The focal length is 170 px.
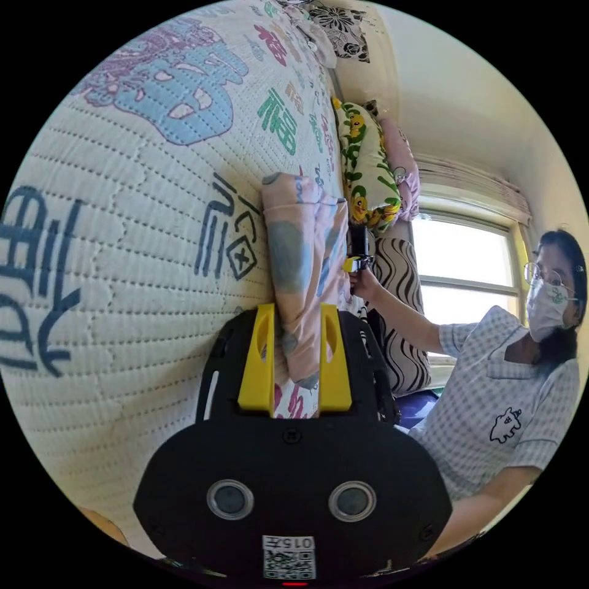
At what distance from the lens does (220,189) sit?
0.083 m

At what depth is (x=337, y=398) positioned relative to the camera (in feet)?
0.206

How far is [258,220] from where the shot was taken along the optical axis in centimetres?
12.2

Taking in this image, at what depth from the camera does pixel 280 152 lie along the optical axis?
138 mm

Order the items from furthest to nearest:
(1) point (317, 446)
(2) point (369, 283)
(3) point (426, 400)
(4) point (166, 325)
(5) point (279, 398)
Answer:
(3) point (426, 400) > (2) point (369, 283) > (5) point (279, 398) > (4) point (166, 325) > (1) point (317, 446)

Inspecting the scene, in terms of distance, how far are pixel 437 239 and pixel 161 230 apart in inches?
69.12

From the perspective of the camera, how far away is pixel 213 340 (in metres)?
0.091

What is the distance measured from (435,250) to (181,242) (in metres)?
1.683

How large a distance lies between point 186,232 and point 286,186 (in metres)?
0.074

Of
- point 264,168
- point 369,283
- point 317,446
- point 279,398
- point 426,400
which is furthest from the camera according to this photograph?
point 426,400

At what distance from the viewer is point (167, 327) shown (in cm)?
6.4

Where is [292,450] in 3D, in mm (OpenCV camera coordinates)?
(-1, 47, 41)

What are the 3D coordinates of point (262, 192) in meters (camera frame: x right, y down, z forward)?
(-0.025, -0.080, 0.111)

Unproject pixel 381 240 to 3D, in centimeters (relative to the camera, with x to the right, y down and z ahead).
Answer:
(51.0, -35.5, 91.8)

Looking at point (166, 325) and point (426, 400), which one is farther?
point (426, 400)

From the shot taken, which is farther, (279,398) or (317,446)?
(279,398)

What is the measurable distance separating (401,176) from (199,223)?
1063 millimetres

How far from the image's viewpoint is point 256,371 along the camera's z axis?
0.074 m

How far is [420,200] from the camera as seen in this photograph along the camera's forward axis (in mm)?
1068

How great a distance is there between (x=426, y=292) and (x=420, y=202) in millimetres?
777

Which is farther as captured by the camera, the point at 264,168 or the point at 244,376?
the point at 264,168

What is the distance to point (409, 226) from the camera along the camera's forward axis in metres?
1.054
